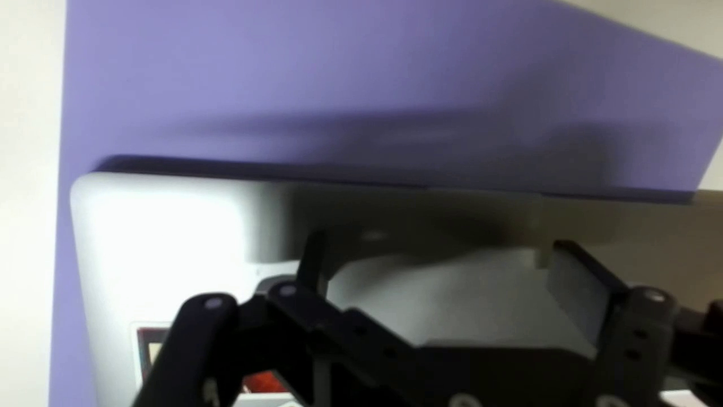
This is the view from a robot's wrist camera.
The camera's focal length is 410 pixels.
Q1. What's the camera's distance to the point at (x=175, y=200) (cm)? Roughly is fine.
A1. 15cm.

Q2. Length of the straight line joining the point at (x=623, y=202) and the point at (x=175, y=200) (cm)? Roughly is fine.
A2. 18cm.

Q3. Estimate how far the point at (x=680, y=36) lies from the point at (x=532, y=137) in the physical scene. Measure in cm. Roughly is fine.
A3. 7cm.

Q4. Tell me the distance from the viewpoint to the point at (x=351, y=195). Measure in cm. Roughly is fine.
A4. 15cm.

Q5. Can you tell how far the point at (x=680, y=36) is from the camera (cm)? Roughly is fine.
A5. 16cm.

